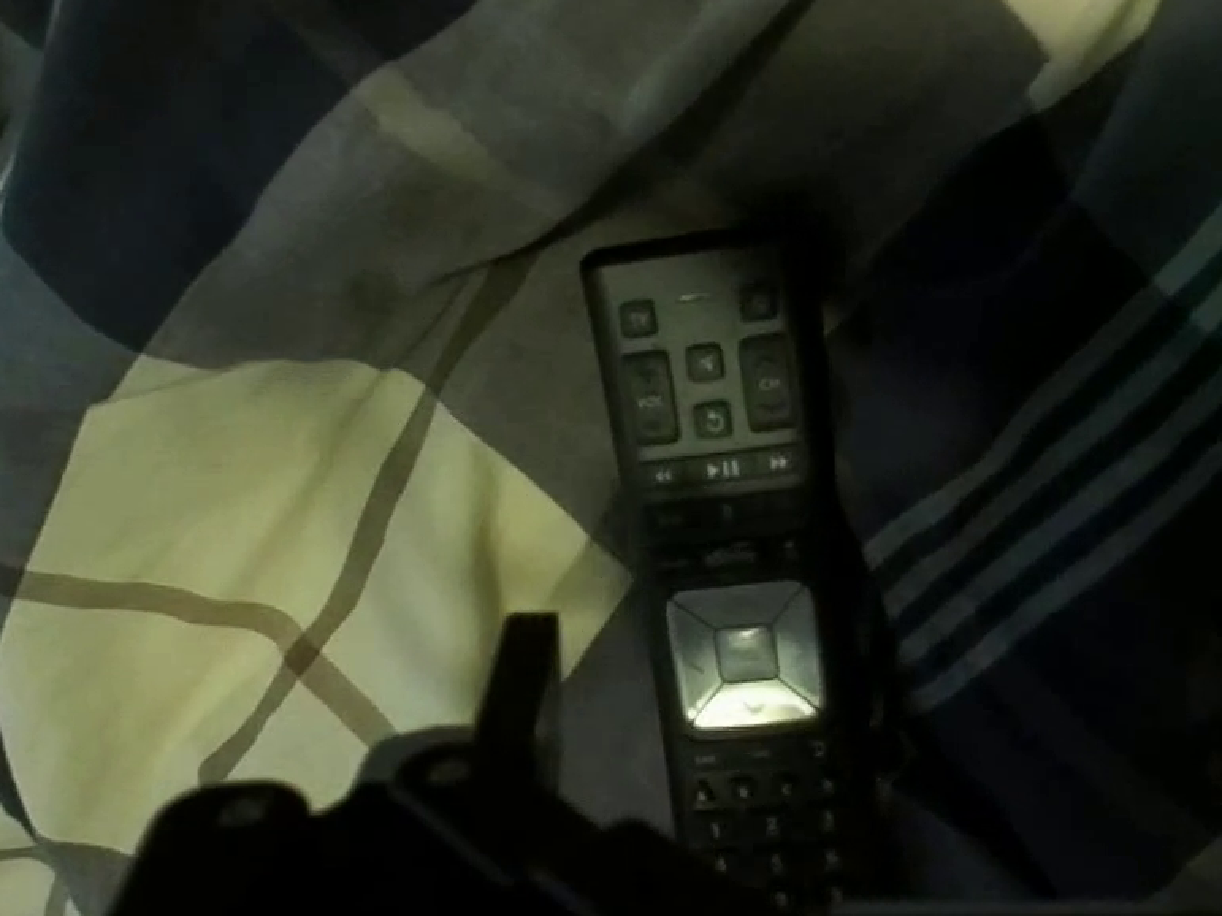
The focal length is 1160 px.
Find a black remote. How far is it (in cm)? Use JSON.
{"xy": [706, 316], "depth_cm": 25.0}
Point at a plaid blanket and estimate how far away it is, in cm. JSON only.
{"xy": [135, 192], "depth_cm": 22.9}
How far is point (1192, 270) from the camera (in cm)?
21.2
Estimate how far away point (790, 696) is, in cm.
26.2
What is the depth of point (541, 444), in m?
0.27
